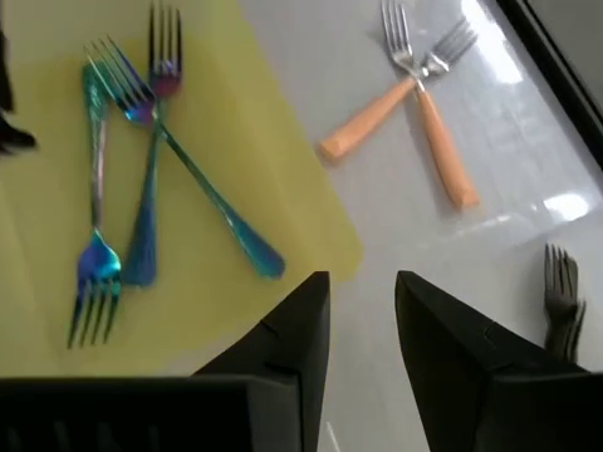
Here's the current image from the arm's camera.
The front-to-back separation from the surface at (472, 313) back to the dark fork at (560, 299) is 21.9 cm.
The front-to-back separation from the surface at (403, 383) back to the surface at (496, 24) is 13.1 cm.
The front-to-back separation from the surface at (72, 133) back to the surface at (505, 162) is 5.0 cm.
